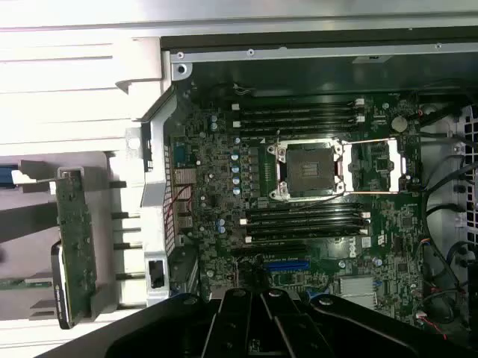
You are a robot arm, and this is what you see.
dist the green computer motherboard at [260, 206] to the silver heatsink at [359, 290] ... 0.164 meters
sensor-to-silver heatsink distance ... 0.365 meters
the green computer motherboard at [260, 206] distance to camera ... 0.360 meters
